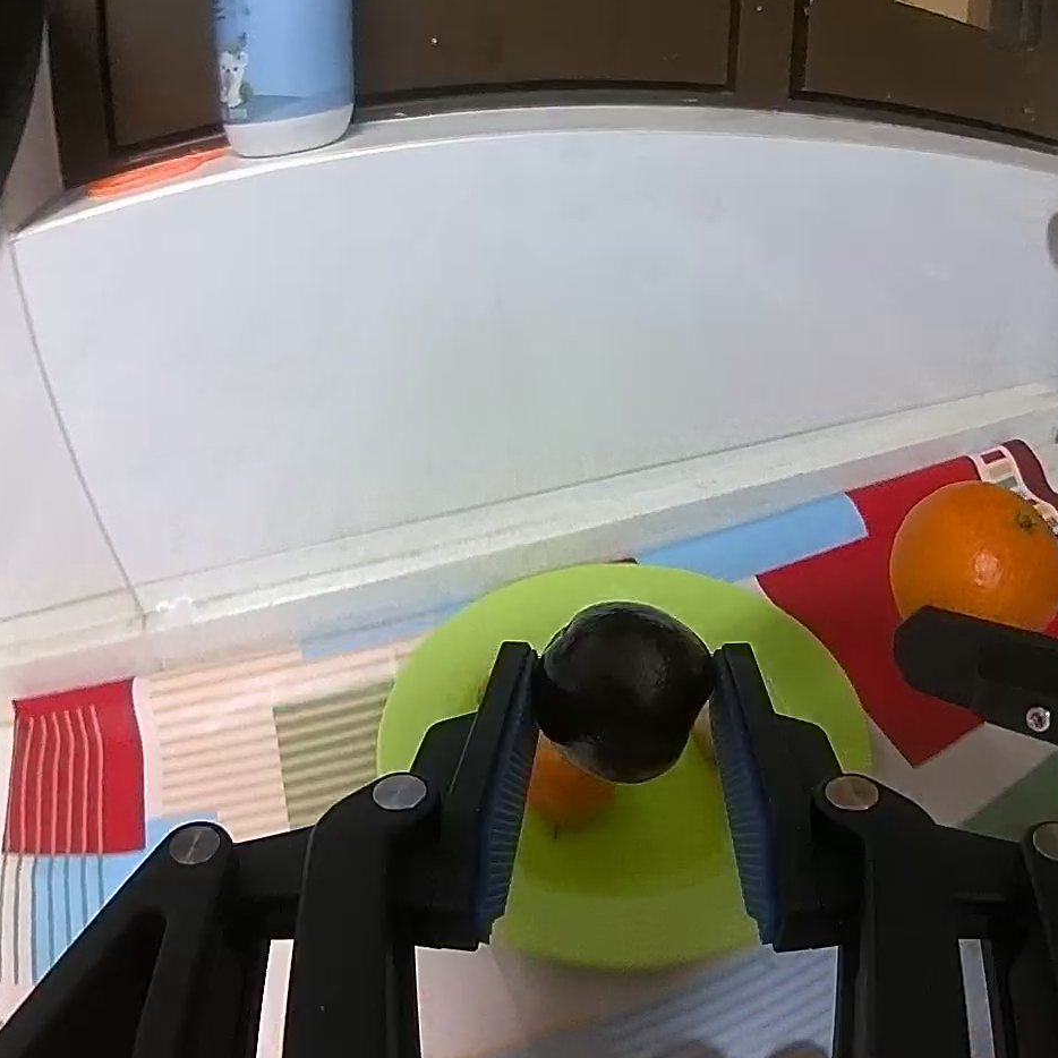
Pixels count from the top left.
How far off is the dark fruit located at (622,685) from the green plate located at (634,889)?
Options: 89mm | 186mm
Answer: 186mm
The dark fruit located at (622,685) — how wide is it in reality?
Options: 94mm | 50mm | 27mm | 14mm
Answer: 27mm
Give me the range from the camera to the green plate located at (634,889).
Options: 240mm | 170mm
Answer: 240mm
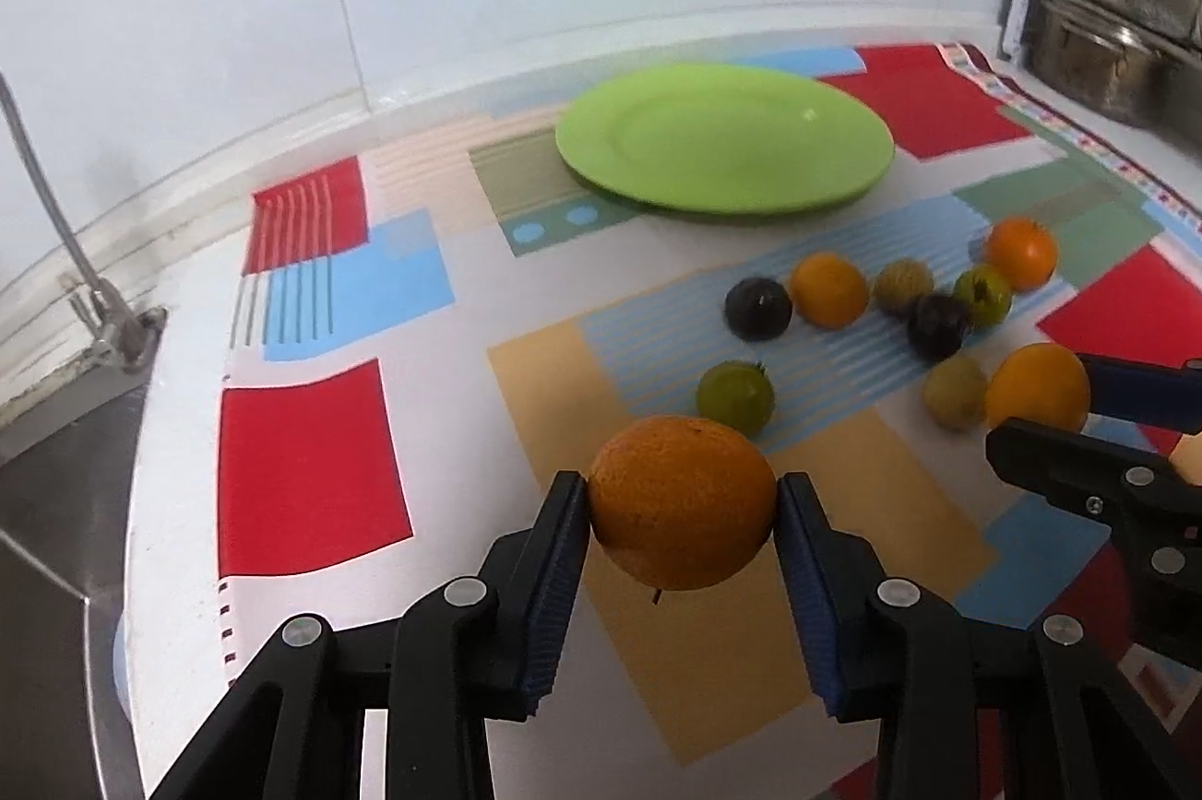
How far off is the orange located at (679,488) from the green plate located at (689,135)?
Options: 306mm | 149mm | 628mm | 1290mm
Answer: 306mm
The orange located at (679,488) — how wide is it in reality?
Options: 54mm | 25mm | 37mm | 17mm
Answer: 37mm
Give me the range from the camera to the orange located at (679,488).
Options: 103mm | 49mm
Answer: 103mm
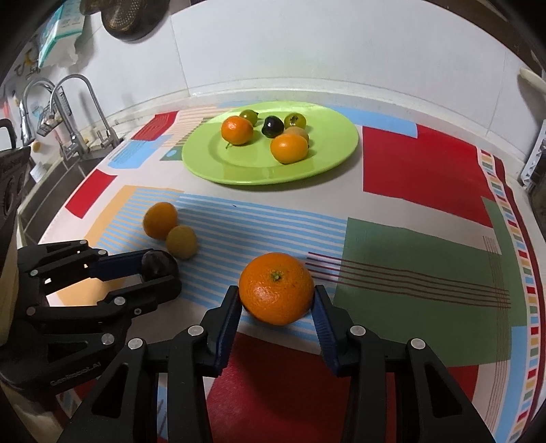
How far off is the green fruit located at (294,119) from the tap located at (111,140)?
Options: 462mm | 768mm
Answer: 462mm
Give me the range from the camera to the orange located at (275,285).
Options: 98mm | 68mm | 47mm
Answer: 98mm
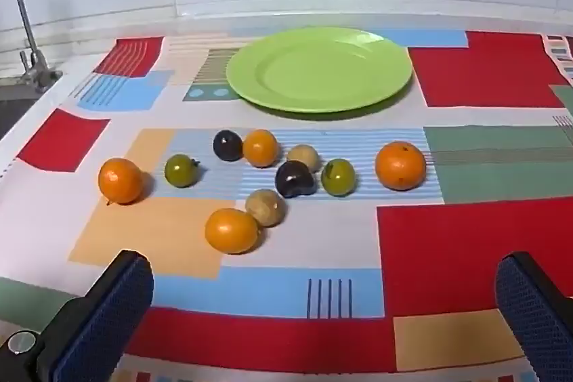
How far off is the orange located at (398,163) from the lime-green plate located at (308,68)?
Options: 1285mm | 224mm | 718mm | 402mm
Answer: 224mm
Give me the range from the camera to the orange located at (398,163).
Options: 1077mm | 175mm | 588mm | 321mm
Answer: 321mm
